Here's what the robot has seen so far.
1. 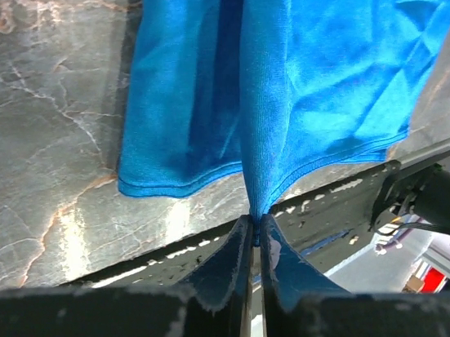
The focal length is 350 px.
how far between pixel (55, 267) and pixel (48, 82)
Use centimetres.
7.7
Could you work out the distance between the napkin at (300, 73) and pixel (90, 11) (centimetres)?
10.3
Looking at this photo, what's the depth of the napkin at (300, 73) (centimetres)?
17.8
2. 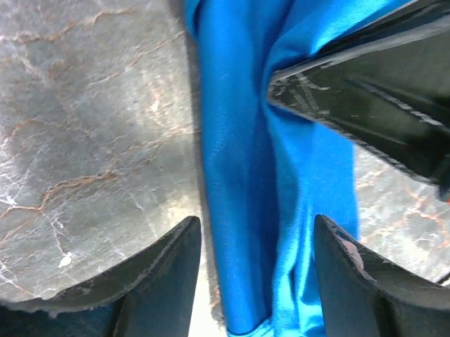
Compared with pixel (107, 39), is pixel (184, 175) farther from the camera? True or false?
true
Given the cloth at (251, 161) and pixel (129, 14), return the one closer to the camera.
pixel (129, 14)
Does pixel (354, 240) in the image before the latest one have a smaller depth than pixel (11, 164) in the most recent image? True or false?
false
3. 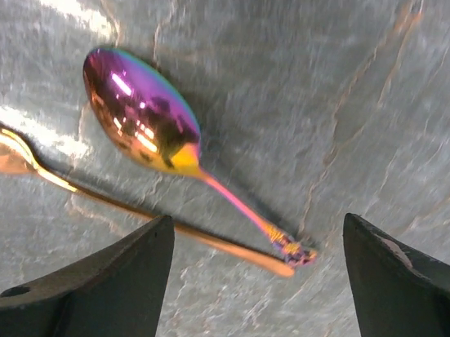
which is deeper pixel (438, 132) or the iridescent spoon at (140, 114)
pixel (438, 132)
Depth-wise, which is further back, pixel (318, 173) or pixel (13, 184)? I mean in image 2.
pixel (318, 173)
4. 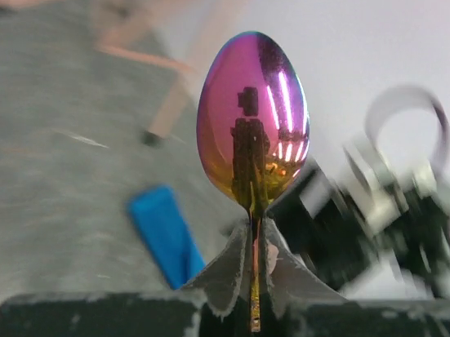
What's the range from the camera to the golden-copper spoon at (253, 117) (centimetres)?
11.0
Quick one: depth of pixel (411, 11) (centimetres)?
66.5
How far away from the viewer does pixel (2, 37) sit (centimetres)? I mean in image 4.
46.6
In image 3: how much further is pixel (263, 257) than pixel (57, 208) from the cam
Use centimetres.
3.2
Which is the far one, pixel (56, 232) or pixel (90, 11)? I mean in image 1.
pixel (56, 232)
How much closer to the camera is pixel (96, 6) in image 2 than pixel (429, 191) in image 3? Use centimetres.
4.9
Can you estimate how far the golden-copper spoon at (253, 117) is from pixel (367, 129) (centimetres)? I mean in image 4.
72.4
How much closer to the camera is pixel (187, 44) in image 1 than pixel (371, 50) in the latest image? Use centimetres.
57.9
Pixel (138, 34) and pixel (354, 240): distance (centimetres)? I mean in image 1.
30.6
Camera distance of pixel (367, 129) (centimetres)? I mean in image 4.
76.2
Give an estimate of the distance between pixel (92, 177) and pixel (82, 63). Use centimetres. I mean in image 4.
19.4
